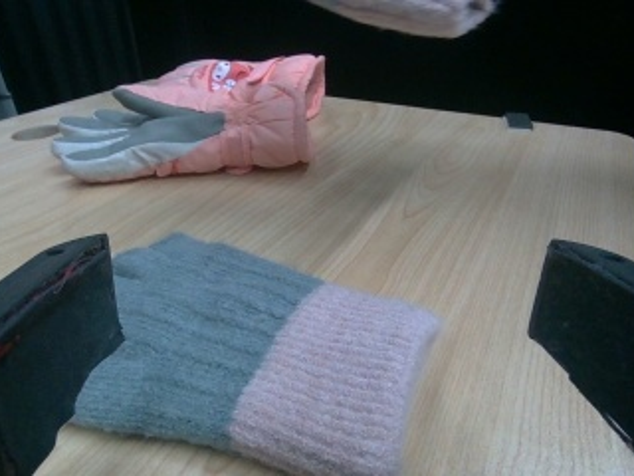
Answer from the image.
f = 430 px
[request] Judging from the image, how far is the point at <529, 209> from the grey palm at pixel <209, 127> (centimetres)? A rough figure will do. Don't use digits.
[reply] Twenty-three centimetres
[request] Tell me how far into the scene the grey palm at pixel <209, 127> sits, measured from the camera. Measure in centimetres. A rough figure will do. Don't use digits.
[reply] Thirty-two centimetres
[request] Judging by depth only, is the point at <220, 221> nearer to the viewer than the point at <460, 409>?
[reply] No
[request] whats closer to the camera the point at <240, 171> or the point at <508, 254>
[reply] The point at <508, 254>
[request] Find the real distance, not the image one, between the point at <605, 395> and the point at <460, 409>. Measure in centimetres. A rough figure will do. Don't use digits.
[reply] Nine centimetres
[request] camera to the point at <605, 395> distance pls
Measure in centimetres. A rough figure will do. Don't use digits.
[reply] Eight centimetres
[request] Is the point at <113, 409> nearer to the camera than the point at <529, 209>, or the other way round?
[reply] The point at <113, 409>
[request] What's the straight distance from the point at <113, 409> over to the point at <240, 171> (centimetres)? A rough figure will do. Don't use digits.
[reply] Twenty-one centimetres
